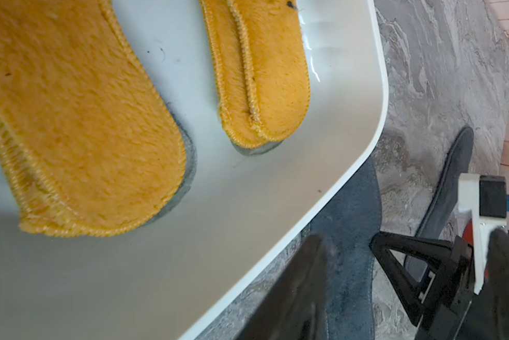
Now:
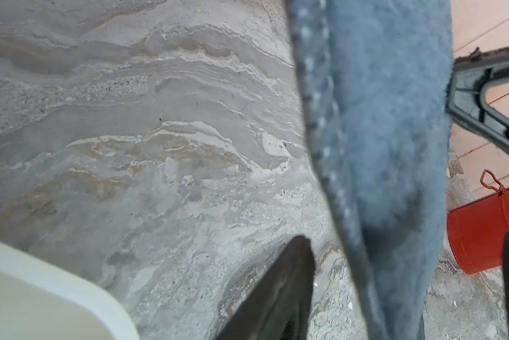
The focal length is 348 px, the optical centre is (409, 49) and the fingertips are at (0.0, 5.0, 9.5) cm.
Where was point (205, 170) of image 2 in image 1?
[395, 62]
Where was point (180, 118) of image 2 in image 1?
[400, 25]
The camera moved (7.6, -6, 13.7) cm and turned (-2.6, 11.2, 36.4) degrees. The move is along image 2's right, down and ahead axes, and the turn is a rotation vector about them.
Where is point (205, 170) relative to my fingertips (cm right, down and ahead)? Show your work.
Same point in image 1: (395, 62)
Lens distortion: small
Corrected for the turn = (395, 62) rotated by (2.6, -11.2, -36.4) degrees = (336, 75)
Disparity in x = 336 - 205 = 131 px
Pixels from centre = 336 - 409 = -73 px
Depth = (focal length · move right - pixels from centre · move ahead) / disparity = (348 · 7.6 - (-73) · 13.7) / 131 = (2644.8 - (-1000.1)) / 131 = 3644.9 / 131 = 27.8 cm
Right of the camera ≈ -16.3 cm
Down from the camera ≈ 9.0 cm
Offset = (right, down, depth) - fingertips = (-16.3, 9.0, 27.8) - (0.0, 5.0, 9.5) = (-16.3, 4.0, 18.3) cm
Between the fingers? no
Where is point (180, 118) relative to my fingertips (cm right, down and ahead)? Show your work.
Same point in image 1: (400, 25)
Lens distortion: small
Corrected for the turn = (400, 25) rotated by (2.6, -11.2, -36.4) degrees = (317, 41)
Disparity in x = 317 - 180 = 137 px
Pixels from centre = 317 - 409 = -92 px
Depth = (focal length · move right - pixels from centre · move ahead) / disparity = (348 · 7.6 - (-92) · 13.7) / 137 = (2644.8 - (-1260.4)) / 137 = 3905.2 / 137 = 28.5 cm
Right of the camera ≈ -18.8 cm
Down from the camera ≈ 5.3 cm
Offset = (right, down, depth) - fingertips = (-18.8, 5.3, 28.5) - (0.0, 5.0, 9.5) = (-18.8, 0.3, 19.0) cm
Between the fingers? no
